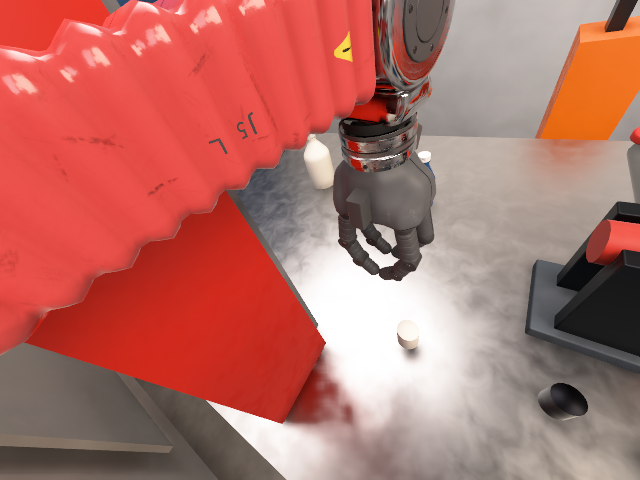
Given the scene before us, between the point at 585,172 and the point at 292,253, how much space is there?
91.1 cm

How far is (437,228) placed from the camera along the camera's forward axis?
2.376ft

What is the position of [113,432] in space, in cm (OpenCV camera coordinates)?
(-59.0, 55.0, 69.9)

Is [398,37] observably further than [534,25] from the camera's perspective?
No

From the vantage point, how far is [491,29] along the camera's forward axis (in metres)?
1.739

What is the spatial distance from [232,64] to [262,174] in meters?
1.185

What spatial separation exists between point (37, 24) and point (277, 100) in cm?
15.6

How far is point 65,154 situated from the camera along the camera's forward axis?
0.062 meters

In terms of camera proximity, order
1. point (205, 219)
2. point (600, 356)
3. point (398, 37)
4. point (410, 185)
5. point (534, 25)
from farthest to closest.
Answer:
point (534, 25), point (600, 356), point (205, 219), point (410, 185), point (398, 37)

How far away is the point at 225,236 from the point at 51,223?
0.685ft

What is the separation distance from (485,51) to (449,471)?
2.517m

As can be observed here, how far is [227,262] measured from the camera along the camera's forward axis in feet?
0.925

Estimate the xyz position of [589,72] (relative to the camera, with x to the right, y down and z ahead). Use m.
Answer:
(0.916, -0.569, 0.832)

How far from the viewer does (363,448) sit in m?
0.443

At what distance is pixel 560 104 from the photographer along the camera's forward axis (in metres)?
0.926

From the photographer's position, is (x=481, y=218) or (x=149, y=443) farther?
(x=149, y=443)

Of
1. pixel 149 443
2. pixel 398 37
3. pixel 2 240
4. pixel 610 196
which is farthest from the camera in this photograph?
pixel 149 443

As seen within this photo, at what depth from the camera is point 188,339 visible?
0.866ft

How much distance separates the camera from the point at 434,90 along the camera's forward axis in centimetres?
218.7

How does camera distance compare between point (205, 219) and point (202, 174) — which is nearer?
point (202, 174)

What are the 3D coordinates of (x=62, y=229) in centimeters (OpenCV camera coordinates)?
(-7.0, -0.3, 6.7)

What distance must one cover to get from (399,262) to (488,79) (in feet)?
8.085

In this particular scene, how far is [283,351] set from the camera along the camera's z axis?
43.2 cm
